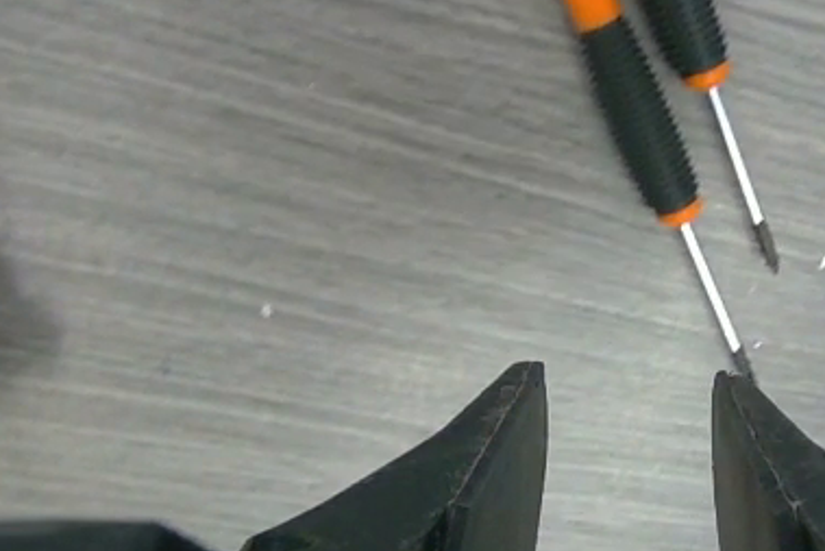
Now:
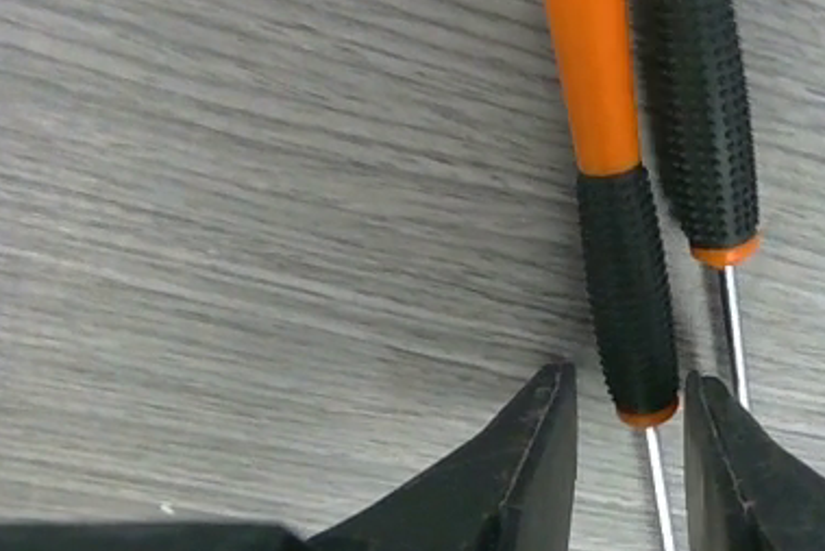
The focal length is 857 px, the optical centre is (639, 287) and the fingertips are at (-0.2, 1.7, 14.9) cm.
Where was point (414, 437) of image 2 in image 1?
[461, 249]
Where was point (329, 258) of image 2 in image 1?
[399, 91]
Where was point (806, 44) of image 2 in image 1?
out of view
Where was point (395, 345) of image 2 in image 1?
[448, 166]
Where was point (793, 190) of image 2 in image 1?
[747, 41]
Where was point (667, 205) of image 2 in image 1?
[653, 53]
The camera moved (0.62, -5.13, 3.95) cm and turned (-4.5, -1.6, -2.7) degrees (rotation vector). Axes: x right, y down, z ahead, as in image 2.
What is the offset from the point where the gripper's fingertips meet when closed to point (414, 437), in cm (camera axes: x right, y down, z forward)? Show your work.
Match in image 1: (461, 249)
Lens distortion: small
Corrected for the turn = (461, 249) rotated by (4.5, 1.6, 2.7) degrees = (488, 174)
Shift in y = 174 − 437 = -263 px
Pixels from centre = 174 − 287 = -113 px
Depth = (focal length × move down − pixels from centre × move ahead) ÷ shift = (857 × (-5.13) − (-113) × 3.95) ÷ (-263) = (-4396.41 − (-446.35)) ÷ (-263) = -3950.06 ÷ (-263) = 15.0 cm
Right of the camera = (x − centre x) × depth ÷ focal length = (414 − 639) × 15.0 ÷ 857 = -3.9 cm
Down from the camera = (y − centre y) × depth ÷ focal length = (437 − 287) × 15.0 ÷ 857 = 2.6 cm
From the fingertips = (right, down, depth) − fingertips = (-3.9, 2.6, 15.0) − (-0.2, 1.7, 14.9) = (-3.7, 0.9, 0.1) cm
Is that point where the fingertips would close? maybe
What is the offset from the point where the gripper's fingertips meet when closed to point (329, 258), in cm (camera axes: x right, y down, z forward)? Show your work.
Match in image 1: (399, 91)
Lens distortion: small
Corrected for the turn = (399, 91) rotated by (4.5, 1.6, 2.7) degrees = (431, 10)
Shift in y = 10 − 258 = -248 px
Pixels from centre = 10 − 287 = -277 px
Depth = (focal length × move down − pixels from centre × move ahead) ÷ shift = (857 × (-5.13) − (-277) × 3.95) ÷ (-248) = (-4396.41 − (-1094.15)) ÷ (-248) = -3302.26 ÷ (-248) = 13.3 cm
Right of the camera = (x − centre x) × depth ÷ focal length = (329 − 639) × 13.3 ÷ 857 = -4.8 cm
Down from the camera = (y − centre y) × depth ÷ focal length = (258 − 287) × 13.3 ÷ 857 = -0.5 cm
From the fingertips = (right, down, depth) − fingertips = (-4.8, -0.5, 13.3) − (-0.2, 1.7, 14.9) = (-4.6, -2.2, -1.6) cm
Is that point where the fingertips would close? no
